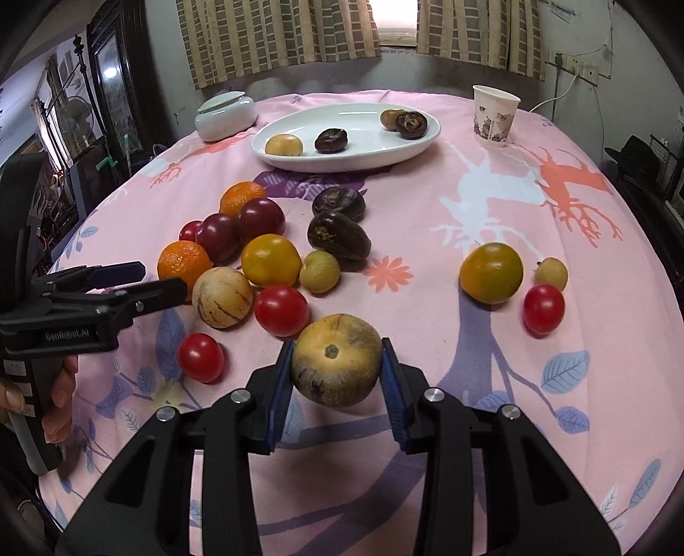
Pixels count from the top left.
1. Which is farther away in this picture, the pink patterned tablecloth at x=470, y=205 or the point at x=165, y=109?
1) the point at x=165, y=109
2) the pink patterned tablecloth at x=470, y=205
1
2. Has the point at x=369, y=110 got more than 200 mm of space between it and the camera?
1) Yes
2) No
1
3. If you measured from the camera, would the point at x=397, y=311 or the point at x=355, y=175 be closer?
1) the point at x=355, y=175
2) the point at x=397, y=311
2
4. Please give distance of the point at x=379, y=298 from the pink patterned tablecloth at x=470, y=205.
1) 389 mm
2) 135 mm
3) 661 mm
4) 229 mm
2
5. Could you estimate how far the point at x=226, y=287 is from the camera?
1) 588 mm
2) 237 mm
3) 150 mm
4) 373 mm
3
